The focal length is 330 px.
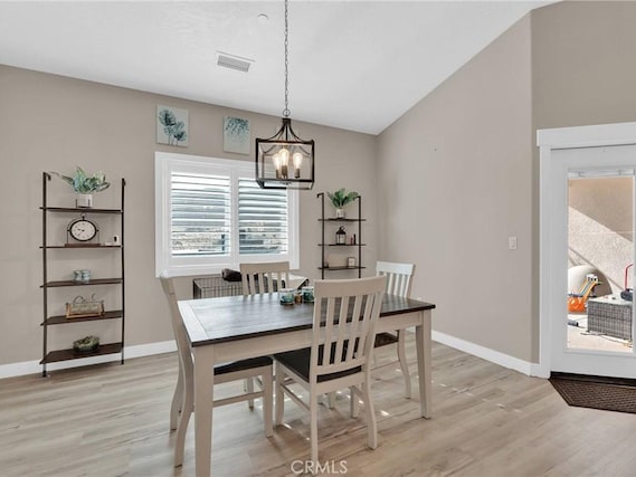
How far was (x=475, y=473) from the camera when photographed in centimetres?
183

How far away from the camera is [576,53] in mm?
2917

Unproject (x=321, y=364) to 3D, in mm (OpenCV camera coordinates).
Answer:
(23, 771, 2042)

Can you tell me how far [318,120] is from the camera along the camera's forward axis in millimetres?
4541

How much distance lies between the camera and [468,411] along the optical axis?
246cm

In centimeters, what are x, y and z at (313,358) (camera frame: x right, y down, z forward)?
(-2, 67, 188)

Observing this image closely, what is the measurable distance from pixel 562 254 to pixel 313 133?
128 inches

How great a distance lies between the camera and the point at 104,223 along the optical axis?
11.5 ft

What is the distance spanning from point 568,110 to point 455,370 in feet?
8.64

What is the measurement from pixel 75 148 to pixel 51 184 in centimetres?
42

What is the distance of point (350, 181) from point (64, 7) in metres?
3.46

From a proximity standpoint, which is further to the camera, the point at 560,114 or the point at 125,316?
the point at 125,316

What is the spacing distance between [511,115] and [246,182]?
301 centimetres

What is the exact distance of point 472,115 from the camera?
3.61m

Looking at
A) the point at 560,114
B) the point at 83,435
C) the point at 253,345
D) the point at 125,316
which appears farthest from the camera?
the point at 125,316

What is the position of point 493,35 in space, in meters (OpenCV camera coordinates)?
(1.77, -2.04, 3.29)

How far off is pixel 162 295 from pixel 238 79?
8.08 ft

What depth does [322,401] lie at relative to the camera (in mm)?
2669

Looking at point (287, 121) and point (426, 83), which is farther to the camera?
point (426, 83)

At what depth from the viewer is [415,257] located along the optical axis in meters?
4.44

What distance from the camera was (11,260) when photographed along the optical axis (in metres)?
3.17

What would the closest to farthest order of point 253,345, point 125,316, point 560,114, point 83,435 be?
point 253,345, point 83,435, point 560,114, point 125,316
